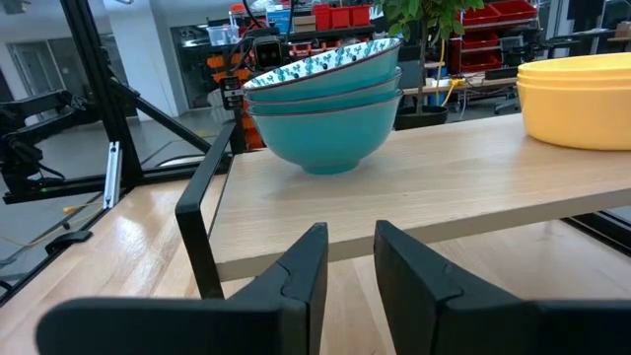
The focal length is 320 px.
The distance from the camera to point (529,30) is 352.3 cm.
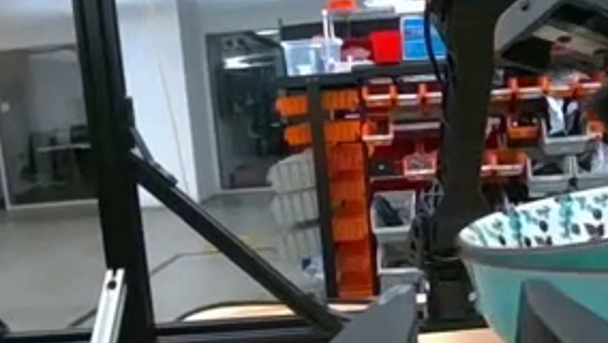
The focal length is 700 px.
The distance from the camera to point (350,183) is 293.8 cm.
